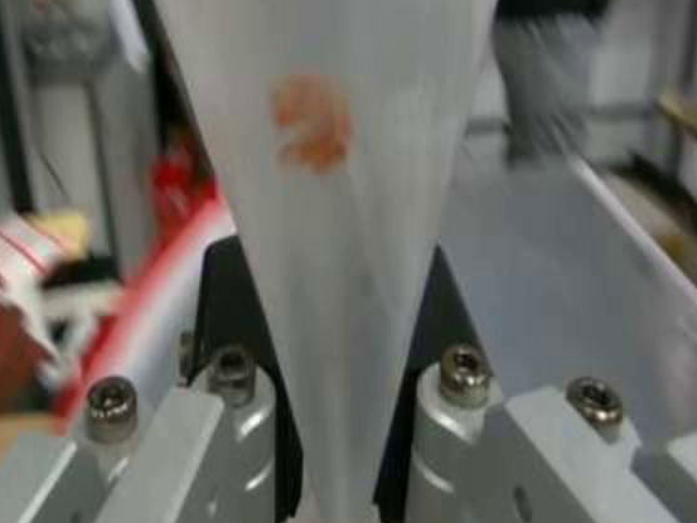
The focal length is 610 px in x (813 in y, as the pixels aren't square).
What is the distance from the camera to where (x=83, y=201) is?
168.5 centimetres

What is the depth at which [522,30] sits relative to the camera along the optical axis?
1611 millimetres

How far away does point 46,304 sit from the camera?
1.037m

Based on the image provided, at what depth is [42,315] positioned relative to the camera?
101.0 centimetres

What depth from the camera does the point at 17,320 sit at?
3.217 ft

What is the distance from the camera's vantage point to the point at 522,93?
5.496ft

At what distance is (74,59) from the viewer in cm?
158.9

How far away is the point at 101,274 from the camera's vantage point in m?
1.156
